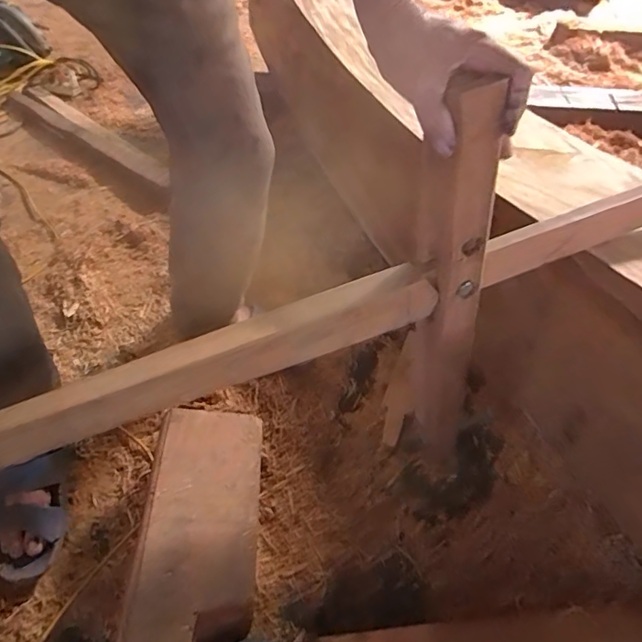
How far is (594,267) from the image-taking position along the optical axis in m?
0.62

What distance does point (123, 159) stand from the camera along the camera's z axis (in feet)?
3.86

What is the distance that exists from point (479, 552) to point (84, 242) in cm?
90.9

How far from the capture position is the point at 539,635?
0.62 meters

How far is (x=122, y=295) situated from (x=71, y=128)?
66.5cm

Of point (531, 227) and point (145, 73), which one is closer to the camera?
point (145, 73)

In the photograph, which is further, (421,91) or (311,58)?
(311,58)

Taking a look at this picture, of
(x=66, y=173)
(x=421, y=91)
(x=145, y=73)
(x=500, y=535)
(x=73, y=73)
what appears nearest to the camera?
(x=421, y=91)

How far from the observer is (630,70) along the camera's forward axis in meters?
2.26

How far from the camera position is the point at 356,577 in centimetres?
68.3

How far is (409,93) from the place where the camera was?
1.372 ft

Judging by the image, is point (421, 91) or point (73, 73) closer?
point (421, 91)

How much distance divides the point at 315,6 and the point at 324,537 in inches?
45.70

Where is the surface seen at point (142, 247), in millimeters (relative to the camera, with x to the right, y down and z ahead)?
(-395, -162, 1031)

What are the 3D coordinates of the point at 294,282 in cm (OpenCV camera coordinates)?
(-6.5, -8.3, 103.6)

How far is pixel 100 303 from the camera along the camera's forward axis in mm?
892

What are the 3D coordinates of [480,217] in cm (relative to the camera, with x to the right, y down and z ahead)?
(14.6, -10.1, 49.7)

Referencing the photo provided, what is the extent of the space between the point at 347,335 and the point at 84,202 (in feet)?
3.03

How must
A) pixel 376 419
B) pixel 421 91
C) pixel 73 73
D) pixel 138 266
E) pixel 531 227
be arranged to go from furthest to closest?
pixel 73 73, pixel 138 266, pixel 376 419, pixel 531 227, pixel 421 91

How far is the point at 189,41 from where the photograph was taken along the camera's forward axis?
1.551 ft

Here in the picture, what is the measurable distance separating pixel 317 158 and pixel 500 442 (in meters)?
0.81

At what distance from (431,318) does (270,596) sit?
1.309 ft

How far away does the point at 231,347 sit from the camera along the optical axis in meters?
0.49
